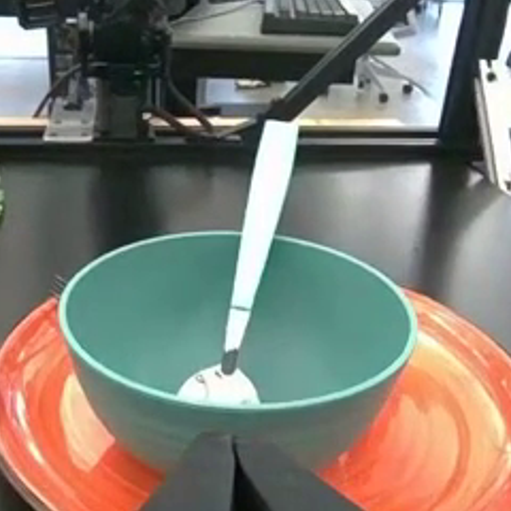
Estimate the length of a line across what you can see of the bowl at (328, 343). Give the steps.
Physical size ~ 14.0 cm
Opposite edges: (71, 353), (412, 349)
Size in pixels = sqrt((412 - 71)**2 + (353 - 349)**2) = 341 px
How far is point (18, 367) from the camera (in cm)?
35.1
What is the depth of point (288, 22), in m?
1.015
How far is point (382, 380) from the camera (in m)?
0.253
